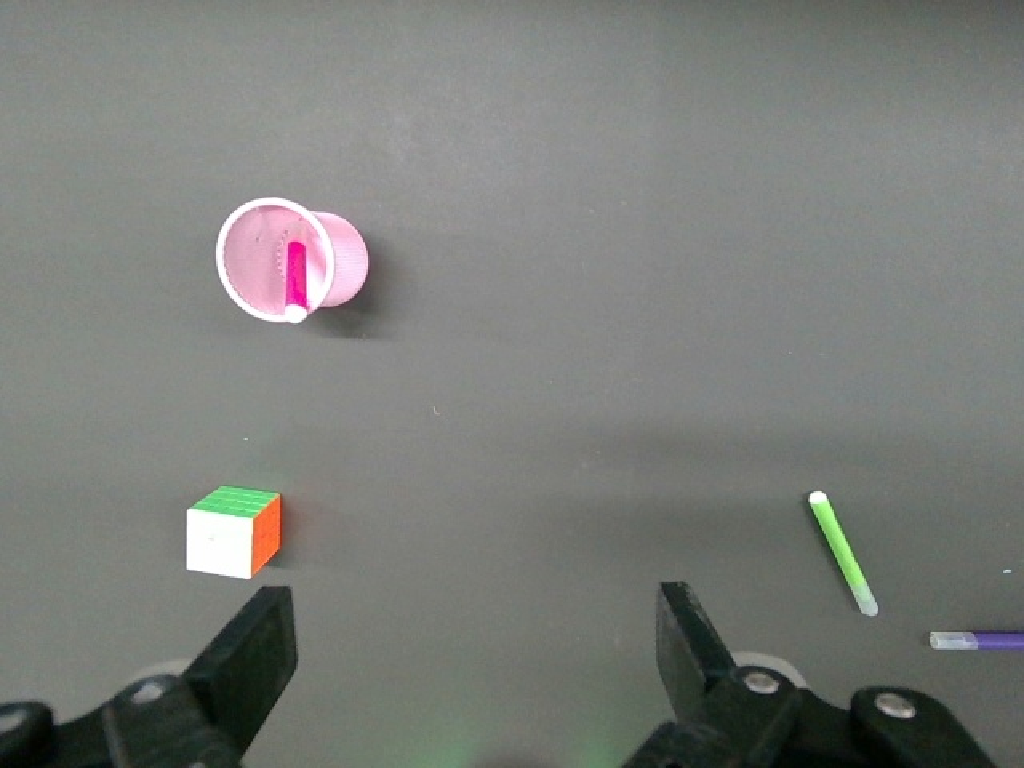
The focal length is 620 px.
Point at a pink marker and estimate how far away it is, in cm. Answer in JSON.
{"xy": [296, 311], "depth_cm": 45.5}
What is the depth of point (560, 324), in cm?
54.7
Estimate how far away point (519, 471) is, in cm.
57.9
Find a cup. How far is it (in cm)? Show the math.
Location: (272, 232)
Edge pixels: (216, 242), (362, 286)
Apparent size = √((362 − 216)² + (286 − 242)²) = 152 px
True size ≈ 11.7 cm
Depth = focal length × true size ÷ apparent size = 620 × 11.7 ÷ 152 = 47.7 cm
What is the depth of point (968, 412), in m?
0.537
